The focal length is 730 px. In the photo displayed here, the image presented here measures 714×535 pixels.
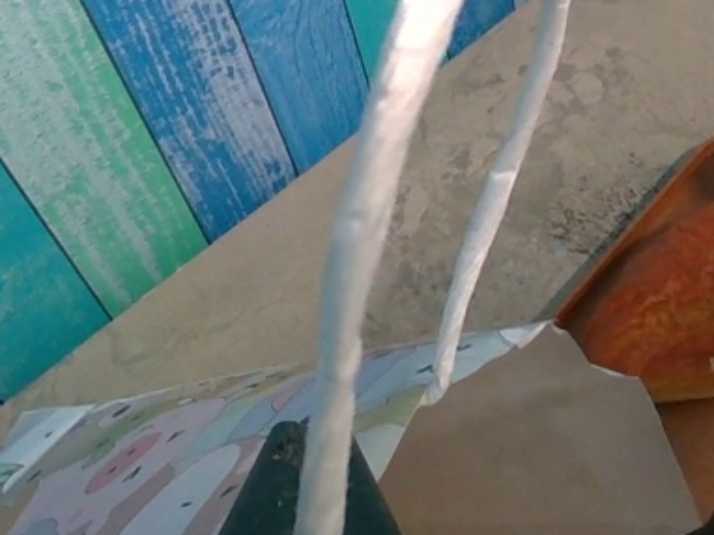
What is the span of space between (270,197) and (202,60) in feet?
0.441

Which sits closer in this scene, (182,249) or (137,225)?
(137,225)

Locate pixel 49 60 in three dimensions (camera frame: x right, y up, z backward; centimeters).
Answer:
(-19.2, 12.9, -43.4)

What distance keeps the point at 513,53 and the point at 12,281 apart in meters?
0.444

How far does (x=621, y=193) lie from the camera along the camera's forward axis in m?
0.493

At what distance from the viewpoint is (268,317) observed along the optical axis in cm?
49.1

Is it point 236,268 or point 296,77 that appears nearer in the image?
point 236,268

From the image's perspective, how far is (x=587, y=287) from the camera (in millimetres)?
435

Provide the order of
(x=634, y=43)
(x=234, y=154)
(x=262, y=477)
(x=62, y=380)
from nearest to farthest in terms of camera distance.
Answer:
(x=262, y=477)
(x=62, y=380)
(x=234, y=154)
(x=634, y=43)

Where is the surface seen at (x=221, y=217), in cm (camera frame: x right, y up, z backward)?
(-10.8, 4.0, -57.3)

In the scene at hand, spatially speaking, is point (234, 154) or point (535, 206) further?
point (234, 154)

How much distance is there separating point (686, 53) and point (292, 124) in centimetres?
31.5

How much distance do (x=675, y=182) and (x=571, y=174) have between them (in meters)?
0.070

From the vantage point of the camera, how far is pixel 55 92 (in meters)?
0.445

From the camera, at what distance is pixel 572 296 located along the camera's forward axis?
43.2cm

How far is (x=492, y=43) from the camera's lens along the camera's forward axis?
0.651 meters

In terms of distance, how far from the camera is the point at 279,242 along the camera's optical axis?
53.8cm

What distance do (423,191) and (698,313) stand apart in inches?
8.51

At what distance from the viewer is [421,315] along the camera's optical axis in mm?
463

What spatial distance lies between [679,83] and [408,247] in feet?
0.812

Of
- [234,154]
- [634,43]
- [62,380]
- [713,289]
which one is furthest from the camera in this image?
[634,43]

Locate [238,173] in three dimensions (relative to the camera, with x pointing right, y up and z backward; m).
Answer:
(-0.094, 0.074, -0.567)

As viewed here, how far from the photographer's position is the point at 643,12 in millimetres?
629
